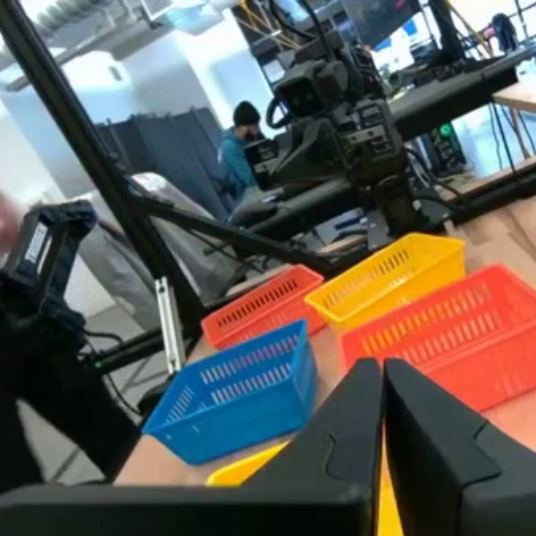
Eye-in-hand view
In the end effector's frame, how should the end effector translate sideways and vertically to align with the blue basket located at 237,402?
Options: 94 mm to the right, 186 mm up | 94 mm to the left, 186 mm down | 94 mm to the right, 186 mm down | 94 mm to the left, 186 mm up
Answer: 94 mm to the left, 186 mm down
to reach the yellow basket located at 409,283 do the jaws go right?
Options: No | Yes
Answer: Yes
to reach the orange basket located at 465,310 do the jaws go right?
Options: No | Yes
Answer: Yes
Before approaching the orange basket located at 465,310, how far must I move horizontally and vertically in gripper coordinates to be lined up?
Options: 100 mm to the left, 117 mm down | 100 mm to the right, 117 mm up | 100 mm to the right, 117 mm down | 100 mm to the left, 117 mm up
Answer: 100 mm to the right, 117 mm down
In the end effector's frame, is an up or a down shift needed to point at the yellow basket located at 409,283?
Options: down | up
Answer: down
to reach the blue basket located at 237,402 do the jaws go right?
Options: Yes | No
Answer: No
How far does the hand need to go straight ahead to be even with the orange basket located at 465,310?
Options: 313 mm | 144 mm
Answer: 313 mm
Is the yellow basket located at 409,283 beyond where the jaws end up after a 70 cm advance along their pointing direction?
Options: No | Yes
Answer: No
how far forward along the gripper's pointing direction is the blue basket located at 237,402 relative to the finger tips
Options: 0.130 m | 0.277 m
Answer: 0.277 m
